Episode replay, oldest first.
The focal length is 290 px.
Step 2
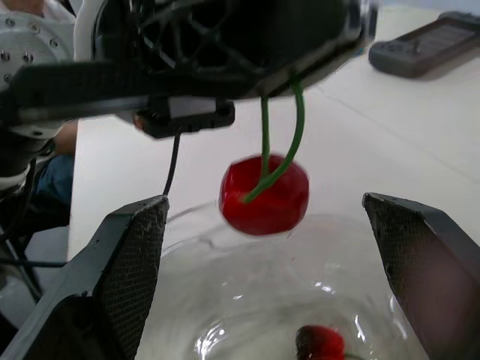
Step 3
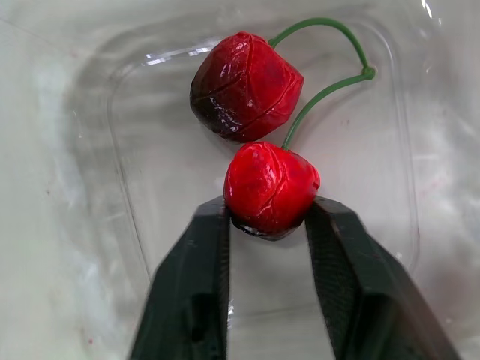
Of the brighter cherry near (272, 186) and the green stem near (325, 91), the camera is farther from the green stem.
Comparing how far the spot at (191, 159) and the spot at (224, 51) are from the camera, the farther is the spot at (191, 159).
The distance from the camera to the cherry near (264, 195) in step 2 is 82 mm.
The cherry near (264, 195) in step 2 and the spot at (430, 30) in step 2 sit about 553 mm from each other.
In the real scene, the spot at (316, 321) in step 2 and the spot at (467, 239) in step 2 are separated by 164 mm, point to point.
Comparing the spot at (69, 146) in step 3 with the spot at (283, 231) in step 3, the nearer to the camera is the spot at (283, 231) in step 3.
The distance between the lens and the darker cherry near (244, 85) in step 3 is 84 mm.
